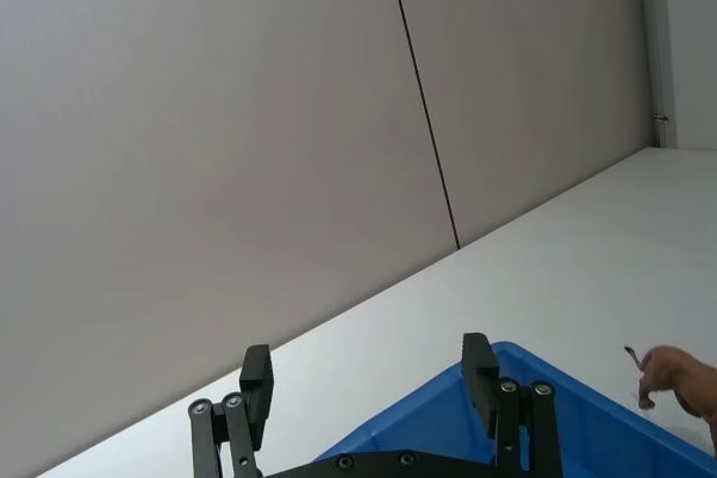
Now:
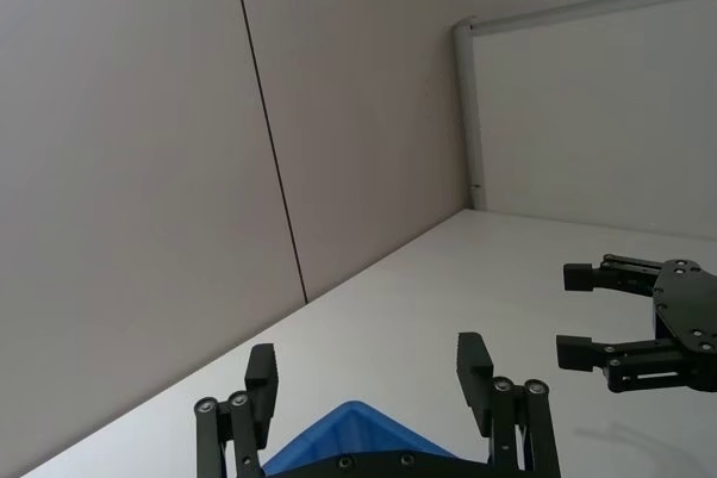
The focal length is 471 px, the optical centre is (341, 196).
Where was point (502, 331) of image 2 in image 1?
[694, 284]
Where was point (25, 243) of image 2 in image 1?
[199, 185]
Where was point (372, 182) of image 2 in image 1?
[530, 120]
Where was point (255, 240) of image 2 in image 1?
[403, 182]
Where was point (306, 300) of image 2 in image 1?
[458, 246]
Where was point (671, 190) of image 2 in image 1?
out of view
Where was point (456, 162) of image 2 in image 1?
[637, 92]
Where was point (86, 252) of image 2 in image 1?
[248, 192]
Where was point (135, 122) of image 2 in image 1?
[284, 69]
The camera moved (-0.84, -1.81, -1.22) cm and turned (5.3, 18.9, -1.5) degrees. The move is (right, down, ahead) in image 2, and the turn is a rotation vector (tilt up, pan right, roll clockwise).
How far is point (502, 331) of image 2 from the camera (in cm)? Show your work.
In image 1: (694, 284)
Lens distortion: small
Corrected for the turn = (694, 284) rotated by (-5.3, -18.9, 1.5) degrees = (495, 318)
Shift in y = 318 - 331 = -13 px
Pixels from centre = 318 - 196 = 122 px
Depth = (focal length * move down - pixels from centre * move ahead) / shift = (471 * (-1.81) - 122 * (-1.22)) / (-13) = (-852.51 - (-148.84)) / (-13) = -703.67 / (-13) = 54.1 cm
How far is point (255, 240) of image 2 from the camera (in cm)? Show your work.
In image 1: (403, 182)
Lens distortion: small
Corrected for the turn = (403, 182) rotated by (-5.3, -18.9, 1.5) degrees = (246, 226)
Shift in y = 226 - 240 = -14 px
Pixels from centre = 226 - 196 = 30 px
Depth = (focal length * move down - pixels from centre * move ahead) / shift = (471 * (-1.81) - 30 * (-1.22)) / (-14) = (-852.51 - (-36.6)) / (-14) = -815.91 / (-14) = 58.3 cm
